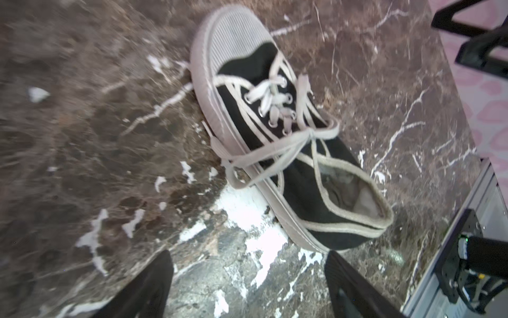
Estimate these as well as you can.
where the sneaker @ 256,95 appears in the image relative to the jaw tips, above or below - Above.
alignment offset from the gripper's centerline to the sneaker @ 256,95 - 1.1 centimeters to the right and 6.4 centimeters up.
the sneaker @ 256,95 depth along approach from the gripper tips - 10.1 centimeters.
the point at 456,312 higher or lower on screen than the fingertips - Lower.
